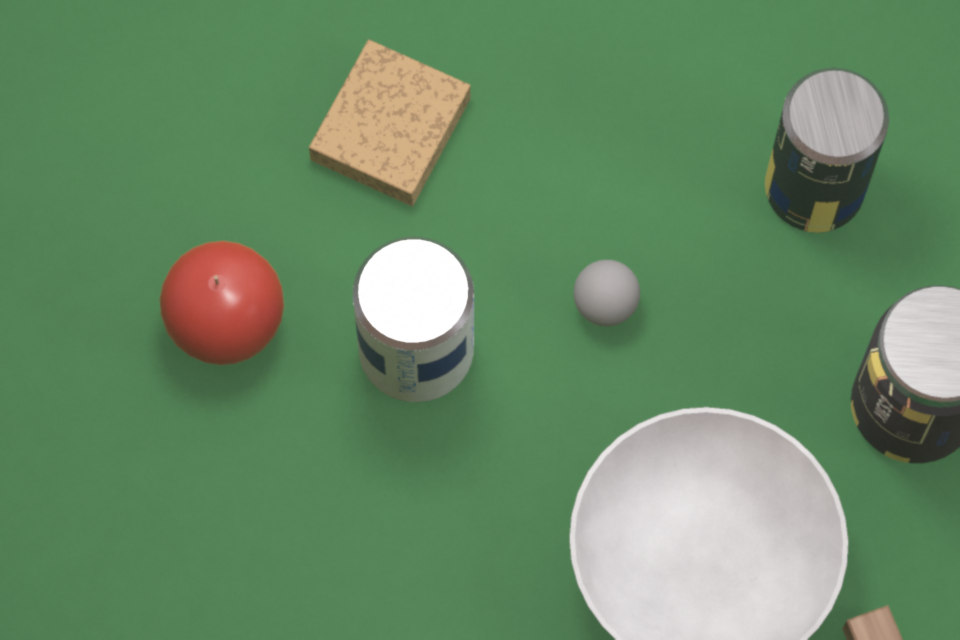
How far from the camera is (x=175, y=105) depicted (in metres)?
1.92

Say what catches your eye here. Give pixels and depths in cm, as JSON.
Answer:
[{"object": "box", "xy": [390, 122], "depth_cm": 189.1}, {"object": "bowl", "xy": [708, 532], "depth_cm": 181.7}]

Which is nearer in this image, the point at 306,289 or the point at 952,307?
the point at 952,307

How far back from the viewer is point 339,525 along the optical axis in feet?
5.98

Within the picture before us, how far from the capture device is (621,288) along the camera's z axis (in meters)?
1.83

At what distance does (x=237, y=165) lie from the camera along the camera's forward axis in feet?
6.25

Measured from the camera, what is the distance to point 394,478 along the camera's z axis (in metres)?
1.83

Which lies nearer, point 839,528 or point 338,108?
point 839,528

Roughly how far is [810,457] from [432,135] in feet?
1.08

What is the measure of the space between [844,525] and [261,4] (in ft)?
1.74

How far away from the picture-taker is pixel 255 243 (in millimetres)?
1886

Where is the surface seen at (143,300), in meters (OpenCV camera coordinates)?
(-0.218, -0.013, 1.873)

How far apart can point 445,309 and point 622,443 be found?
14.3 cm

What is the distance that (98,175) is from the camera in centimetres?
190.2

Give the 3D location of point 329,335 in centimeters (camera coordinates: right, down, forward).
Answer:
(-9.7, 1.0, 186.5)

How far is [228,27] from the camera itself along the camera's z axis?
193.9 cm

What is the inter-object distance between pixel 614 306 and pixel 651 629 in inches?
8.14
